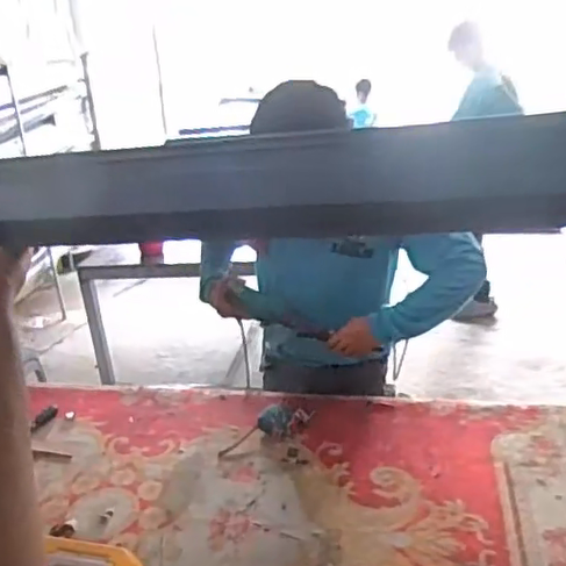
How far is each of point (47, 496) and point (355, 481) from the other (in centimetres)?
66.1

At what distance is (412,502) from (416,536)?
3.78 inches

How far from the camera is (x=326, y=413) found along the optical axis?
156.2 centimetres

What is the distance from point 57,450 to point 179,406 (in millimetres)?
329

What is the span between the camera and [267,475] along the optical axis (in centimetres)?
137.8

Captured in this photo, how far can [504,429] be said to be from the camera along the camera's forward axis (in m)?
1.503

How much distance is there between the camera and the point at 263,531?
1.228m

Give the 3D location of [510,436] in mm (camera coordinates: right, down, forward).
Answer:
(480, 336, 1473)

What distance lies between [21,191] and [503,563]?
97.8 centimetres

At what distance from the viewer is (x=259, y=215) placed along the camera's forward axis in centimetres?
146.1

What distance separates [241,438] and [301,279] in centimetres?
39.7

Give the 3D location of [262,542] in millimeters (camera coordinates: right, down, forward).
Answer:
(-37, 489, 1203)

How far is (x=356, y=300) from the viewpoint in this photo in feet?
5.399

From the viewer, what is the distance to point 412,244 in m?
1.632

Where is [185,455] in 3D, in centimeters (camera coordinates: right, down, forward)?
(-22.4, 39.3, 147.7)

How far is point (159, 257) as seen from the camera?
2865 millimetres

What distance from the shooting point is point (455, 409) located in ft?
5.209
